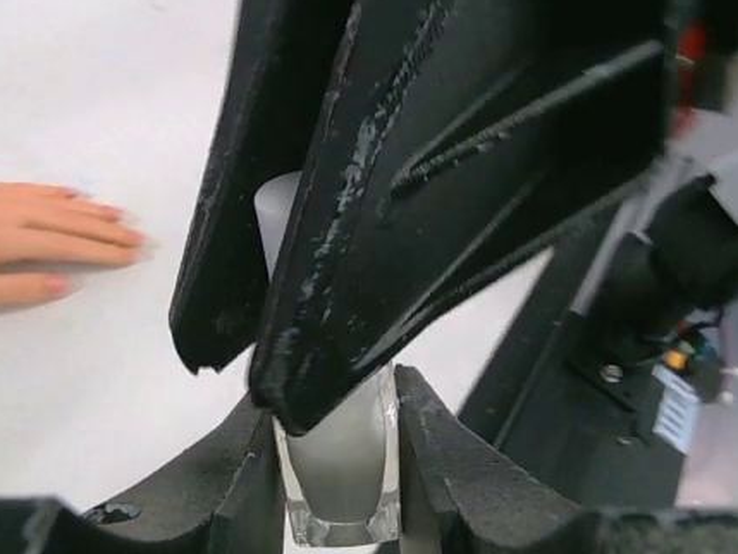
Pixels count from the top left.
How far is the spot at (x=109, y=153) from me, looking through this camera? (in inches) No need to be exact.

19 inches from the camera.

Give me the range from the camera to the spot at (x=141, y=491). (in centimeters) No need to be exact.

I'd estimate 8 centimeters.

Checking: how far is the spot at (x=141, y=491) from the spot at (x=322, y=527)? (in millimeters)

I'd say 47 millimeters.

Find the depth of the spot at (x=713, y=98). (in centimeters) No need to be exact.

Looks like 11 centimeters.

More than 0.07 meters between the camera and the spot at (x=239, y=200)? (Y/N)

Y.

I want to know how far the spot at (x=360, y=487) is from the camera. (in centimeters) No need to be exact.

About 12 centimeters from the camera.

